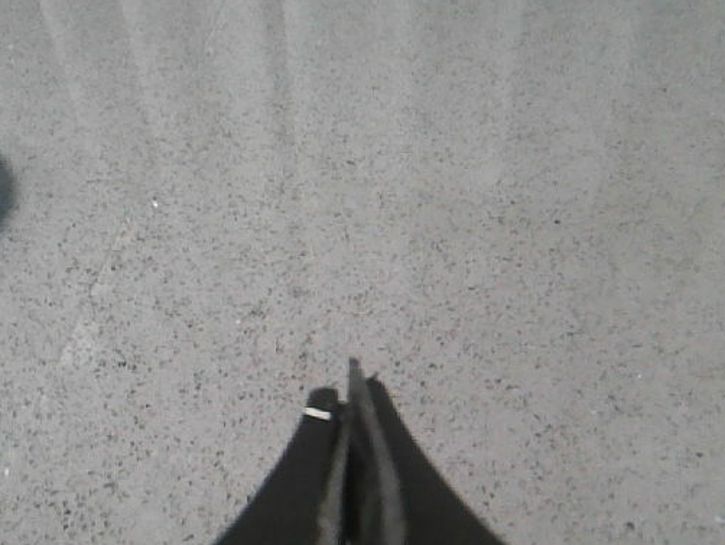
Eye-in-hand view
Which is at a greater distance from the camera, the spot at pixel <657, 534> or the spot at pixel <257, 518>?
The spot at pixel <657, 534>
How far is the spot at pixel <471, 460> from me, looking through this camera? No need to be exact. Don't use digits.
Twenty-eight centimetres
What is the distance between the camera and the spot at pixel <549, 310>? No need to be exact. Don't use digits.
Thirty-three centimetres
